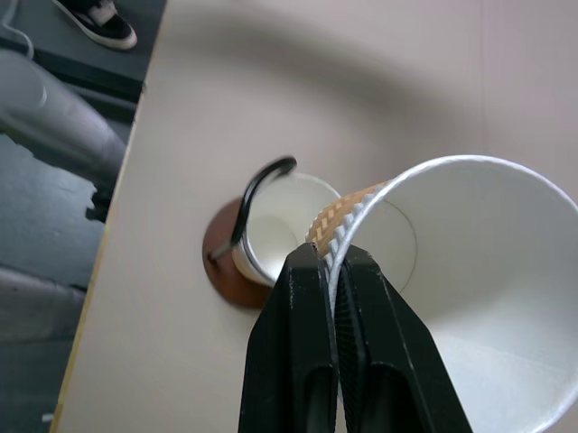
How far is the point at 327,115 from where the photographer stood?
0.387 meters

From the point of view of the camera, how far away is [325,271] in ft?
0.250

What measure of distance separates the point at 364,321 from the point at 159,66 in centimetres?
34.7

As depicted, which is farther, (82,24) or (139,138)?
(82,24)

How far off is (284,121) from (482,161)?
1.002 feet

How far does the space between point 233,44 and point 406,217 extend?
0.312m

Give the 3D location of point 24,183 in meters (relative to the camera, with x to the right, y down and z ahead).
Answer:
(-0.666, -0.088, 0.905)

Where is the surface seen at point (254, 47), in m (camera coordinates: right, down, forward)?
(-0.033, -0.181, 0.376)

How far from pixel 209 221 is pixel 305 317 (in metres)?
0.267

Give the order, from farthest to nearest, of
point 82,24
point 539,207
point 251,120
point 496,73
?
point 82,24 → point 496,73 → point 251,120 → point 539,207

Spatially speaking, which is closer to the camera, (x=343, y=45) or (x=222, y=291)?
(x=222, y=291)

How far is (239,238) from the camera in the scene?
0.755 ft

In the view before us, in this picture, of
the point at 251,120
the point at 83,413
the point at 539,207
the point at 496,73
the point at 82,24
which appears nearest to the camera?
the point at 539,207

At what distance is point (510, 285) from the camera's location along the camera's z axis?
0.109 meters

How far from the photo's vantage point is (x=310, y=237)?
11.0 cm

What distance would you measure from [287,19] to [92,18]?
83.8cm

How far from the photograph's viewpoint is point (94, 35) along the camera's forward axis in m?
1.002

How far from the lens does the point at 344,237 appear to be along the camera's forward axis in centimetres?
7.9

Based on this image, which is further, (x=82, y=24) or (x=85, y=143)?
(x=82, y=24)

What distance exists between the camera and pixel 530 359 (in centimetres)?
9.9

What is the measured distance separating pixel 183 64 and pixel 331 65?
0.164 metres

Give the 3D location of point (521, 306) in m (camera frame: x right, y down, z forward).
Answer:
(0.071, 0.027, 0.107)

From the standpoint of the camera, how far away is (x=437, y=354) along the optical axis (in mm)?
61
